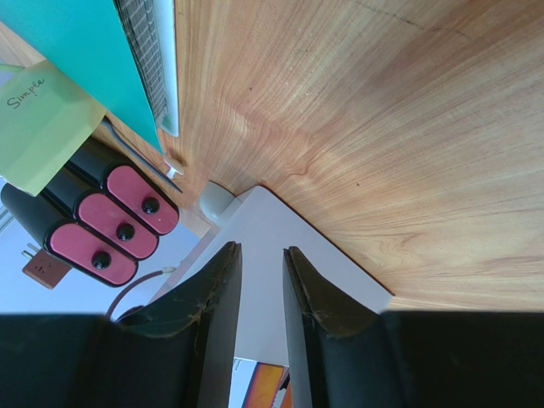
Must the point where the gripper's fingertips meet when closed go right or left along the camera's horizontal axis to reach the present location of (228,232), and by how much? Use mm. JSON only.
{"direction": "left", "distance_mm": 26}

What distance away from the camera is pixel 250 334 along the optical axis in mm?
251

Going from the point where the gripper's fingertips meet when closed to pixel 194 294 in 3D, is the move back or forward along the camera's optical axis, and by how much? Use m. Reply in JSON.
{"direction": "back", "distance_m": 0.062}

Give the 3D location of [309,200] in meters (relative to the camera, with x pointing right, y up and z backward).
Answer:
(0.024, 0.002, -0.240)

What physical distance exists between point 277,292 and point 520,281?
14.7 centimetres

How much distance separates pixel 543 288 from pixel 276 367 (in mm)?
168

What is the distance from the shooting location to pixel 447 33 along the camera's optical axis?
90 millimetres

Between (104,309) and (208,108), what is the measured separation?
87.1 cm

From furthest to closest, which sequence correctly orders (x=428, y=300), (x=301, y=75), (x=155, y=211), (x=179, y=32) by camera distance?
1. (x=155, y=211)
2. (x=428, y=300)
3. (x=179, y=32)
4. (x=301, y=75)

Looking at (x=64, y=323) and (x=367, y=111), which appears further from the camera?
(x=367, y=111)

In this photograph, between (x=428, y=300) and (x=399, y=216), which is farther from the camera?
(x=428, y=300)

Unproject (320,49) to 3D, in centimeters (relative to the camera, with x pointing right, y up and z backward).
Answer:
(1.6, 5.1, -12.1)

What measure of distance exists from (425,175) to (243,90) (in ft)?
0.298

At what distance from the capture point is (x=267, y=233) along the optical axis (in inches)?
10.44

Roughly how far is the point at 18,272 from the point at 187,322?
1031 mm

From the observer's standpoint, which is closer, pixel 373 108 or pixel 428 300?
pixel 373 108

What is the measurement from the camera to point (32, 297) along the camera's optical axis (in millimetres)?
883

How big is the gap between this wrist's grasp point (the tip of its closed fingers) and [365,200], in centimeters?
7.0

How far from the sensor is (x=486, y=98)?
0.098 meters

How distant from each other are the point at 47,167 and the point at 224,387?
0.297m

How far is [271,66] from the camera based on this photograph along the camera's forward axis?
0.145m

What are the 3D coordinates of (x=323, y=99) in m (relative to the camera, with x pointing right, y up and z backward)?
(0.020, 0.041, -0.142)

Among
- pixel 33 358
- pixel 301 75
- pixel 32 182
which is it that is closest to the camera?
pixel 33 358

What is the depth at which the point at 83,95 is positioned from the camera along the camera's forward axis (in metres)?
0.317

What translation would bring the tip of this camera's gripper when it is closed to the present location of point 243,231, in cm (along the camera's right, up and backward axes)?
(-1.6, -0.3, -11.1)

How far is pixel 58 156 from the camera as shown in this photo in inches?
12.61

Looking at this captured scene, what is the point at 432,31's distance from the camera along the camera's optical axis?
3.63 inches
